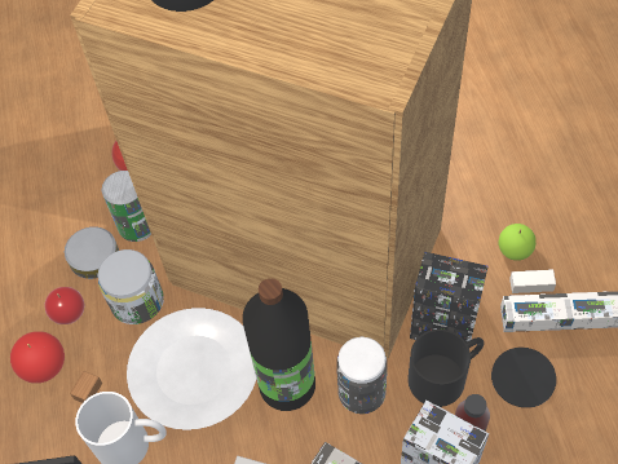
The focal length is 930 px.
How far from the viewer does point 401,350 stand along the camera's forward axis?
4.784 feet

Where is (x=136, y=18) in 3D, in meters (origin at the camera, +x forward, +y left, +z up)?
(1.028, 0.187, 0.232)

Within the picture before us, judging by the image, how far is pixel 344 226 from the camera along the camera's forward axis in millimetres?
1165

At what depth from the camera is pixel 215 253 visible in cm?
137.9

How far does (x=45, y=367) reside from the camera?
1412 mm

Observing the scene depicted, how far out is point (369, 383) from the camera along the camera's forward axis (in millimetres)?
1310

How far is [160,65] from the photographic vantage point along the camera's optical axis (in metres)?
1.037

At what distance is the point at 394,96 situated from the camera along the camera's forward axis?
37.51 inches

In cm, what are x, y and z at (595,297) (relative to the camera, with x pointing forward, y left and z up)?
(144.8, -44.9, -10.3)

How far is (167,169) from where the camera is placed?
48.29 inches

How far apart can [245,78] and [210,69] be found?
0.041 metres

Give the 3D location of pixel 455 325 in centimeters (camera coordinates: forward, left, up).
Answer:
(138.4, -21.9, -13.9)

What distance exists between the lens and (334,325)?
4.656 ft
